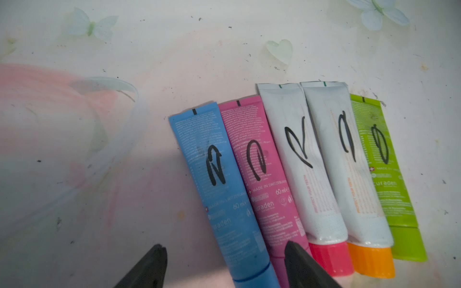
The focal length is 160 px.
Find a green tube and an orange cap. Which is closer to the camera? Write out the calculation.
Green tube: at (381, 162), depth ≈ 14.6 cm
Orange cap: at (371, 261), depth ≈ 11.7 cm
Compare the depths: 11.7 < 14.6
Closer: orange cap
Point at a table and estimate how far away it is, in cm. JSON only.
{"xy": [99, 200], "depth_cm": 12.2}
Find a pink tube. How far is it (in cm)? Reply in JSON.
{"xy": [259, 174], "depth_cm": 12.7}
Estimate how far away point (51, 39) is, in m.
0.15
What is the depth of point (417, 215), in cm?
15.9
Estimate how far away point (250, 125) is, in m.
0.14
